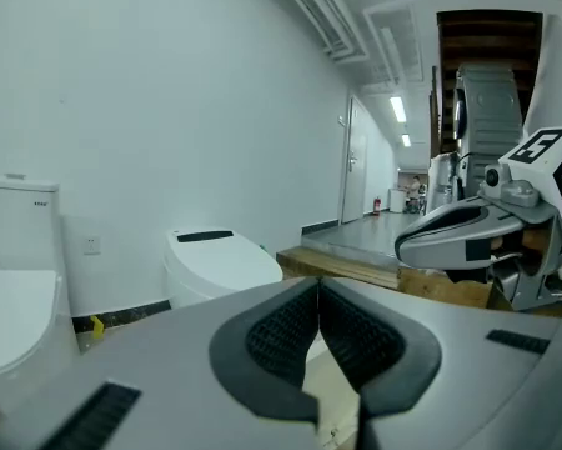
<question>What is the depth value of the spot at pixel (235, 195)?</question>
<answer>1322mm.</answer>
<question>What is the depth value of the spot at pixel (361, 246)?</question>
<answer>1715mm.</answer>
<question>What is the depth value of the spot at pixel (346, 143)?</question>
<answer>2471mm.</answer>
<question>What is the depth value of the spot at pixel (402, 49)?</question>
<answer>1497mm.</answer>
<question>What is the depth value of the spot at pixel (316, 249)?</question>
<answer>1890mm.</answer>
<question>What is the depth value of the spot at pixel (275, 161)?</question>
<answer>1529mm.</answer>
